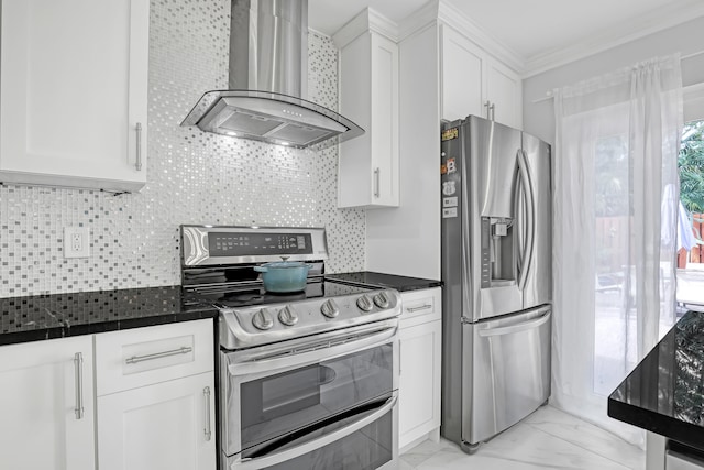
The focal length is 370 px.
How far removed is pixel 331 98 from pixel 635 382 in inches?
90.0

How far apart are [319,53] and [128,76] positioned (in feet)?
4.52

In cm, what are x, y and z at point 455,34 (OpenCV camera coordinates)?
(65, -126, 231)

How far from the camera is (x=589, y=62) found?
2566 millimetres

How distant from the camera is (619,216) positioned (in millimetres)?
2334

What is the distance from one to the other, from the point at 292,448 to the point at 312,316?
52cm

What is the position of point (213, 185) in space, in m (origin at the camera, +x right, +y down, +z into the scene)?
(-0.76, -0.27, 2.02)

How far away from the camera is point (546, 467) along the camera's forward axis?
1957 millimetres

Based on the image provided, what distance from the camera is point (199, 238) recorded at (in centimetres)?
191

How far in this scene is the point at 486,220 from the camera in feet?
7.14

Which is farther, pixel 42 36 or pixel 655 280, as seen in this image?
pixel 655 280

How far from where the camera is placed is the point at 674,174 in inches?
83.2

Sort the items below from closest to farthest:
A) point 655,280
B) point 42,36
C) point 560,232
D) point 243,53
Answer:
point 42,36 → point 243,53 → point 655,280 → point 560,232

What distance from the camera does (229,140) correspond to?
2.08 m

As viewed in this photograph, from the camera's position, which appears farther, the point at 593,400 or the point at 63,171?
the point at 593,400

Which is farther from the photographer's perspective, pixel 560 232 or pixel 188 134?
pixel 560 232

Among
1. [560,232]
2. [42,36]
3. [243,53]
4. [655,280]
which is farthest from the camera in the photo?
[560,232]

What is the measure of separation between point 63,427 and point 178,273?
0.90m

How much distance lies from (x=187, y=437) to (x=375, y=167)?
67.1 inches

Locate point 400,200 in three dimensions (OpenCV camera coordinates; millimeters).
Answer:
(327, -228, 2457)

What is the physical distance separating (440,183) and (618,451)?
1860 millimetres

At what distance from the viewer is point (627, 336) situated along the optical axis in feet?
7.54

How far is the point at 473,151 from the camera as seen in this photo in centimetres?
208
